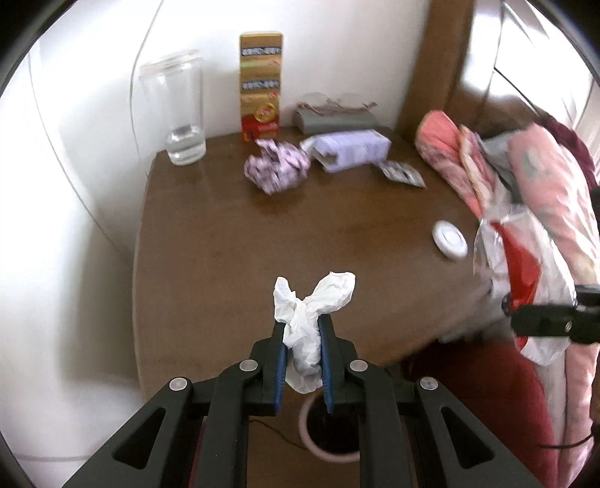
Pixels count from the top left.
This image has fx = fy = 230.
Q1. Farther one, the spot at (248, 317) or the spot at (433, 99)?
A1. spot at (433, 99)

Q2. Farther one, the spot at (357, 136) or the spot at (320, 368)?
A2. spot at (357, 136)

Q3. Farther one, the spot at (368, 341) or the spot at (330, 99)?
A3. spot at (330, 99)

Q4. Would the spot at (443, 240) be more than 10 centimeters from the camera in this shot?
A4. yes

